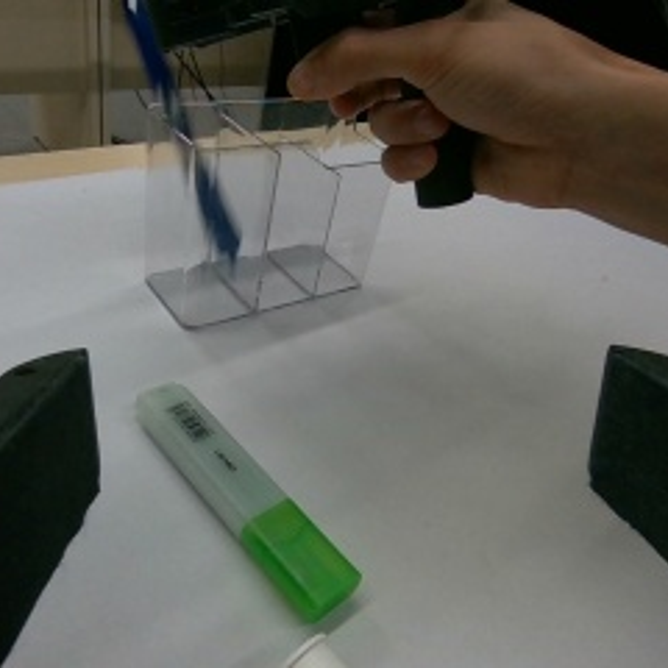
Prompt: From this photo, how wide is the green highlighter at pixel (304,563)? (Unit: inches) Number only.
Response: 0.9

